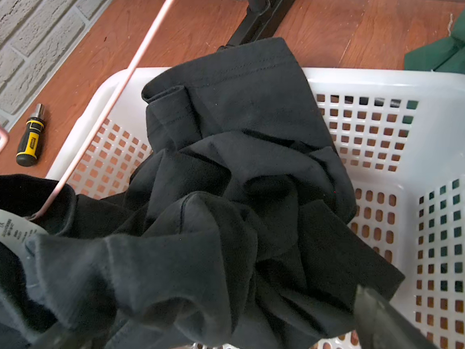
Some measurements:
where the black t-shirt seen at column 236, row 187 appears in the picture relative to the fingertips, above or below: Above.
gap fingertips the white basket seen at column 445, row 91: 0.183m.
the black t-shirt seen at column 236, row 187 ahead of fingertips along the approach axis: 0.117m.
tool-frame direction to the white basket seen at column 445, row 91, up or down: Up.
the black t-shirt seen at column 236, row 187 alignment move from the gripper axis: 0.002m to the right, then 0.031m down.
